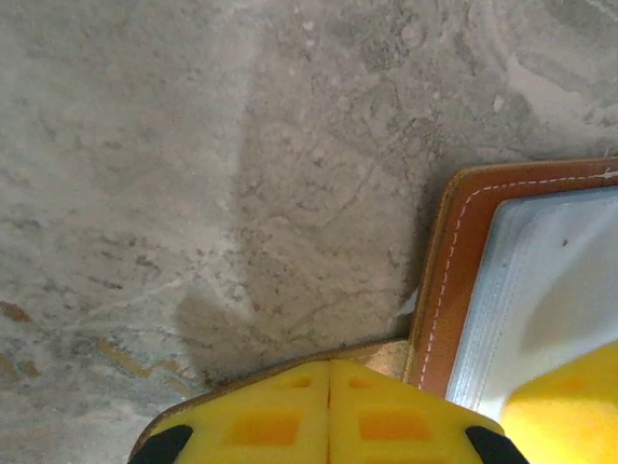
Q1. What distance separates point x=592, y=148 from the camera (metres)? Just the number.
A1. 0.095

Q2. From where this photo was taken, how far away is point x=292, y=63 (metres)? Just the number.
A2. 0.062

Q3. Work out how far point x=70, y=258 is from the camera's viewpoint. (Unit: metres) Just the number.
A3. 0.063

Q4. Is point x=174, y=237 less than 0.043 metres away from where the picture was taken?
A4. no

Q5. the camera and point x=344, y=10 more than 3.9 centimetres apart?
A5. yes

